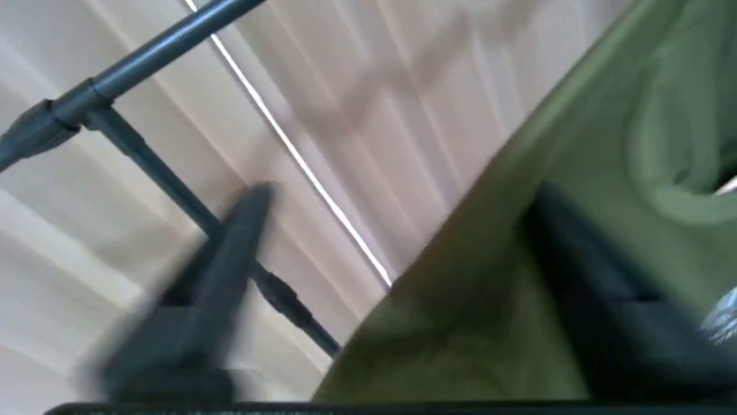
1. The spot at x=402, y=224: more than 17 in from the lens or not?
yes
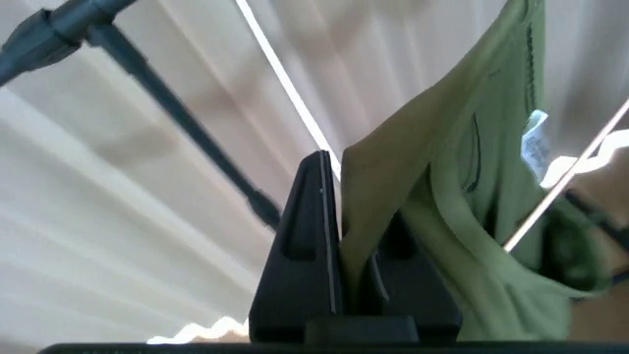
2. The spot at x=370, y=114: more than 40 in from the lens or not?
no
